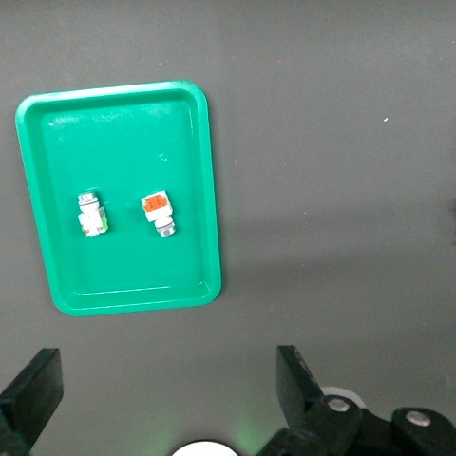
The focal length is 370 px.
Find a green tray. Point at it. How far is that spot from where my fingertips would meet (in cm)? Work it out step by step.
Where the fingertips would meet: at (170, 371), depth ≈ 16.4 cm
Green tray: at (126, 142), depth ≈ 53.5 cm
Forward = object depth - fingertip depth = 53.5 - 16.4 = 37.1 cm
Right of the fingertips ≈ -8.7 cm
Down from the fingertips ≈ -19.2 cm
Distance = sqrt(forward^2 + right^2 + down^2) = sqrt(37.1^2 + (-8.7)^2 + (-19.2)^2) = 42.7 cm
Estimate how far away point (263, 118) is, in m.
0.531
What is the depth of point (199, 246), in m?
0.578
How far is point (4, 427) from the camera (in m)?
0.094
